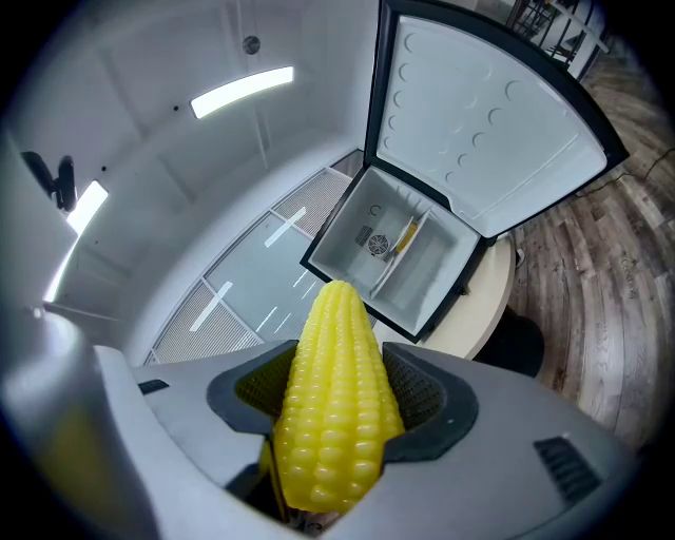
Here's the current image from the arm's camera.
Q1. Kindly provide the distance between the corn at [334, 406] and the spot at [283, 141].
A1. Around 327.9 cm.

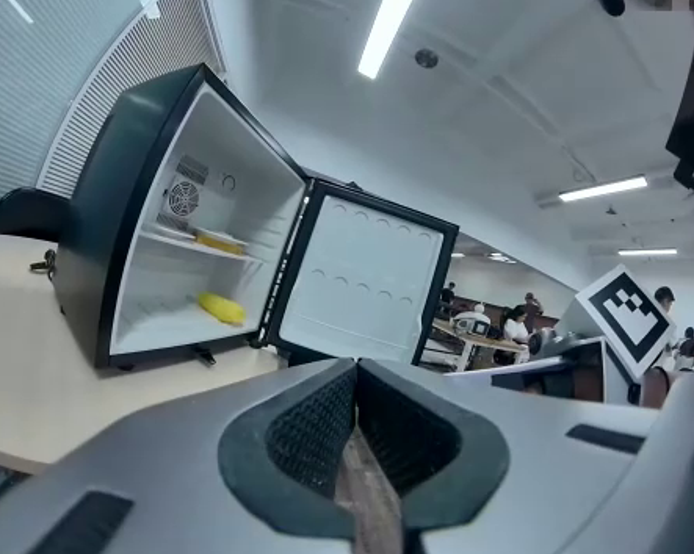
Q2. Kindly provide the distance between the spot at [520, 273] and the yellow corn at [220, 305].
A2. Around 541.6 cm.

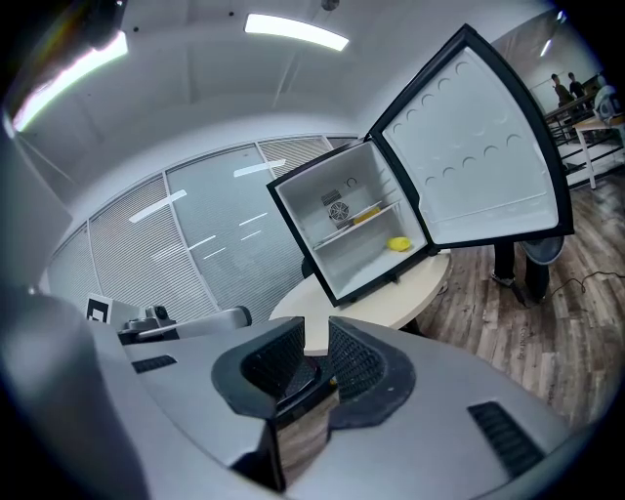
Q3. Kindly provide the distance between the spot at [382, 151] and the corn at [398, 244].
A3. Around 32.2 cm.

